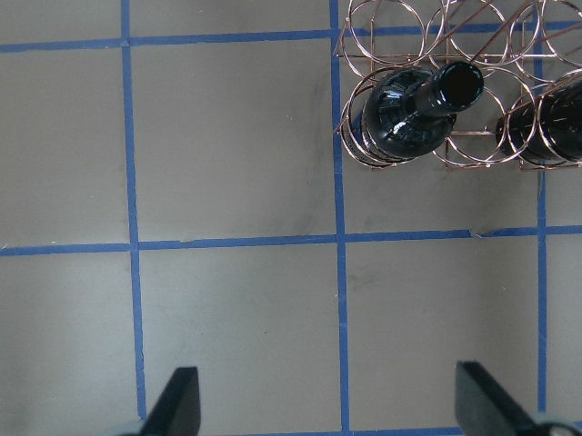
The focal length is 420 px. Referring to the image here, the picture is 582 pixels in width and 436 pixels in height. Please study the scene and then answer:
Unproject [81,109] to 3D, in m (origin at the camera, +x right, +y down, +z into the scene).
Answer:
(-0.251, -0.124, 0.490)

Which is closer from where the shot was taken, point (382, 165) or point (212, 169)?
point (382, 165)

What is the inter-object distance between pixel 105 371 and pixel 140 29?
1.337 ft

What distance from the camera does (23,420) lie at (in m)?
0.507

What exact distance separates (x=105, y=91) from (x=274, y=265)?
28.4cm

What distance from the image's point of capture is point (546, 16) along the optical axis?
1.591 feet

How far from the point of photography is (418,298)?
19.65 inches

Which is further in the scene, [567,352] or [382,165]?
[567,352]

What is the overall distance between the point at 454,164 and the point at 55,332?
0.502m

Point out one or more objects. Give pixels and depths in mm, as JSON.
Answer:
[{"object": "basket", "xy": [482, 146], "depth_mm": 491}]

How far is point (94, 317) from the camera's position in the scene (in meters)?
0.501

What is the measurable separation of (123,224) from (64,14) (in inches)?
9.97

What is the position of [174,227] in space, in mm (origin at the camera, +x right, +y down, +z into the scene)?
(-144, 14, 496)

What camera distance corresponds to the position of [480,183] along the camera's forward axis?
1.618 feet

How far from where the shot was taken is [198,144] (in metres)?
0.492

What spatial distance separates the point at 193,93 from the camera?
489 millimetres

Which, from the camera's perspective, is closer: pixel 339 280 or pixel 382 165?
pixel 382 165

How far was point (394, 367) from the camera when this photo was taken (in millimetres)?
503
